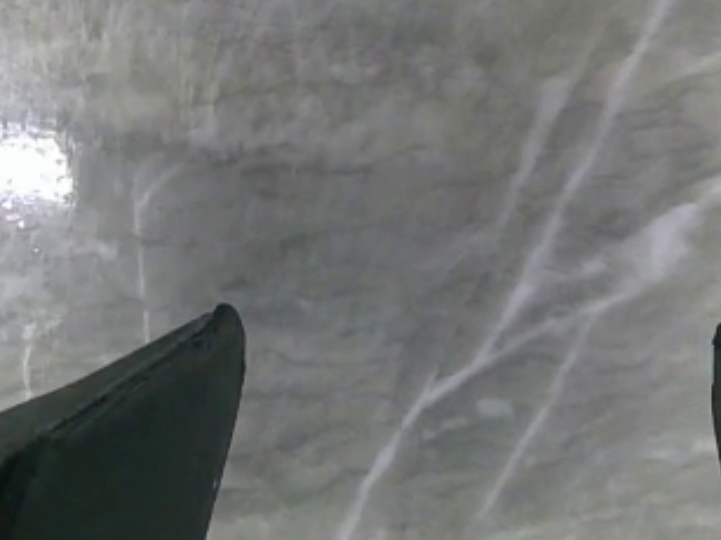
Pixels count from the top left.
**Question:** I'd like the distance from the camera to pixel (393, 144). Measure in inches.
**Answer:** 7.3

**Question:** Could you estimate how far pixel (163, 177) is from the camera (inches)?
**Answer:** 7.1

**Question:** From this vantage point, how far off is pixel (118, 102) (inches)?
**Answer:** 6.9

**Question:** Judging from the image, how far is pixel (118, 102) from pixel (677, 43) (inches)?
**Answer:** 4.4

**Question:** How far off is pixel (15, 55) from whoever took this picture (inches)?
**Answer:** 6.7

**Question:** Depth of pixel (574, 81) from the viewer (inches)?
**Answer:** 7.2

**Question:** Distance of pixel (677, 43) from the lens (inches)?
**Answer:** 7.2

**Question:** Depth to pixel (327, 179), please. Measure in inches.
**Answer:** 7.3

